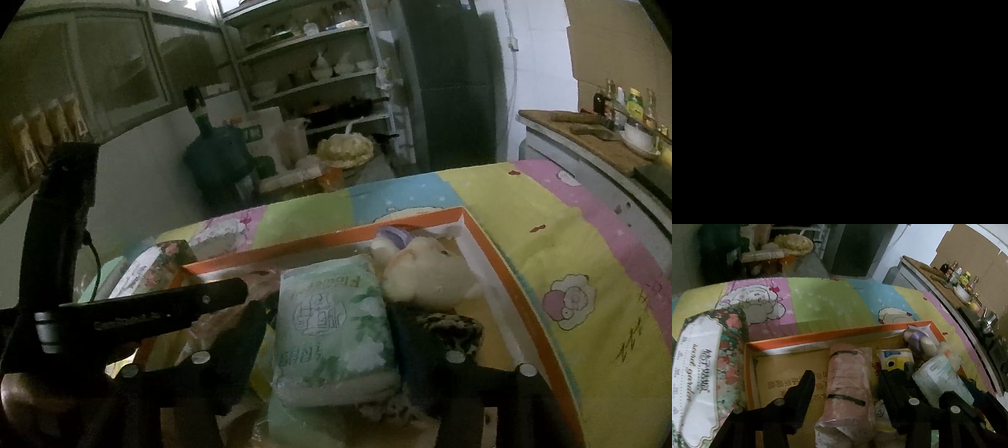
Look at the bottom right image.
What's the actual width across the pink wrapped roll at (x=847, y=397)?
[a] 2.4 inches [b] 1.0 inches [c] 0.7 inches [d] 1.6 inches
Answer:
[d]
